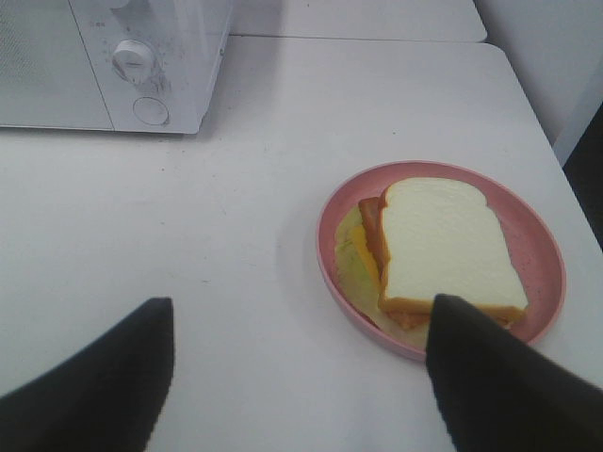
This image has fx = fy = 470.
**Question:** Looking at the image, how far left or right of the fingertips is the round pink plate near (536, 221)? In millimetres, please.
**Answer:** 216 mm to the right

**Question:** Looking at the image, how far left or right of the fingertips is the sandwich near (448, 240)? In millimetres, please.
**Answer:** 125 mm to the right

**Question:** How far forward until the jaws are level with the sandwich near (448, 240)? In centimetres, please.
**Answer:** 24.7 cm

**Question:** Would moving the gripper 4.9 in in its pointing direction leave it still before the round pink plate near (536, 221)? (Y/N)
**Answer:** Y

